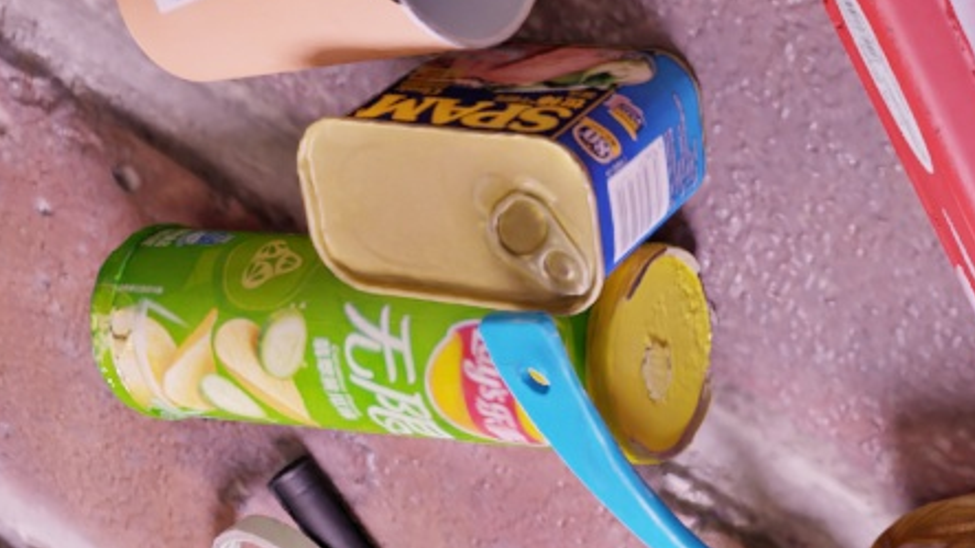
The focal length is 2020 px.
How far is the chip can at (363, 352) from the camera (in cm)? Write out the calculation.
Edges: (91, 333), (710, 356)
Physical size across the line of sight ≈ 21.3 cm
Apparent size = √((710 − 91)² + (356 − 333)²) = 619 px
Distance from the camera = focal length × physical size ÷ apparent size = 2020 × 21.3 ÷ 619 = 69.5 cm
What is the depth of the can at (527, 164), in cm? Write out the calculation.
Edges: (296, 174), (706, 174)
Physical size across the line of sight ≈ 12.7 cm
Apparent size = 706 − 296 = 410 px
Distance from the camera = focal length × physical size ÷ apparent size = 2020 × 12.7 ÷ 410 = 62.6 cm
